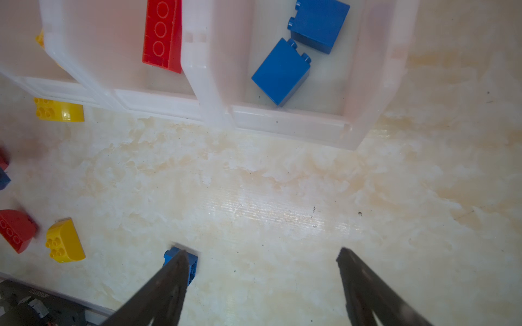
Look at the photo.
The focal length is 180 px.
1. The gripper needs to line up with the blue bin at <282, 120>; what side-to-side move does that take?
0.7 inches to the right
2. What vertical offset, in the gripper frame, lies between the blue bin at <282, 120> and the gripper's approach axis?
1.7 inches up
3. If the gripper were to line up with the loose blue lego at <195, 263>, would it shift left or right?
Left
4. What is the projected distance from the fingertips to the loose blue lego at <195, 263> along the approach direction?
3.8 inches
